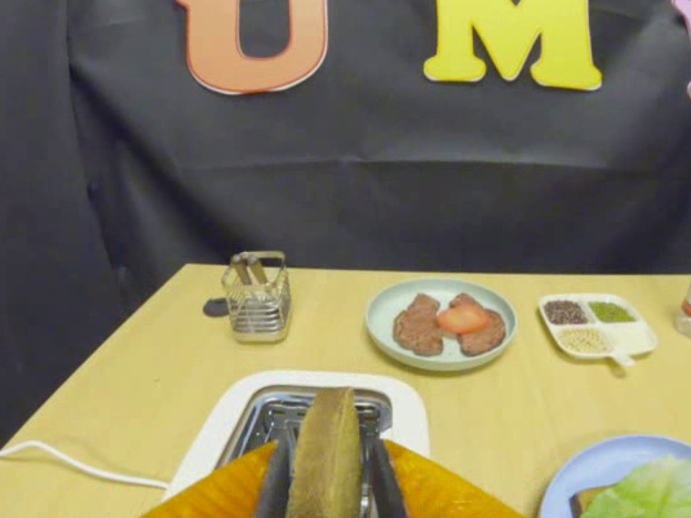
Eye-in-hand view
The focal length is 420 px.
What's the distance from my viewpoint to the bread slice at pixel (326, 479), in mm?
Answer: roughly 90 millimetres
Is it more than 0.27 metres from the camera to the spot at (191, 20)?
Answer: yes
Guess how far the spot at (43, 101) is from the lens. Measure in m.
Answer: roughly 0.562 metres
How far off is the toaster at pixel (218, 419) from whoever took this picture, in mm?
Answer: roughly 205 millimetres
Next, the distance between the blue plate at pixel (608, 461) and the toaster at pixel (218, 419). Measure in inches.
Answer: roughly 13.6 inches
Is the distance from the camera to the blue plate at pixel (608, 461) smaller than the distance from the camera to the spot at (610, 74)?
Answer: yes
